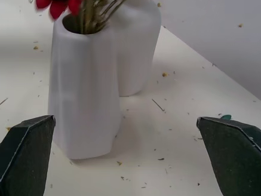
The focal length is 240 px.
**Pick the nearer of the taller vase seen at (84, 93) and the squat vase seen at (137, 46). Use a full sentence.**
Looking at the taller vase seen at (84, 93) and the squat vase seen at (137, 46), the camera sits closer to the taller vase.

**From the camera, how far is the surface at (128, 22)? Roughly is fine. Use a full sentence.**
From the viewpoint of this photo, the surface at (128, 22) is 24 cm away.

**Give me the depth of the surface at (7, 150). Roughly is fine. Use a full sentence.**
The surface at (7, 150) sits 6 cm from the camera.

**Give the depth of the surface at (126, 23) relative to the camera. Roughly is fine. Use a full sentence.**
The distance from the camera to the surface at (126, 23) is 24 cm.

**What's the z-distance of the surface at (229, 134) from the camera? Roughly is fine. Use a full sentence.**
The surface at (229, 134) has a depth from the camera of 8 cm.

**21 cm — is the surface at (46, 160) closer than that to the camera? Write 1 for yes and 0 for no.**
1

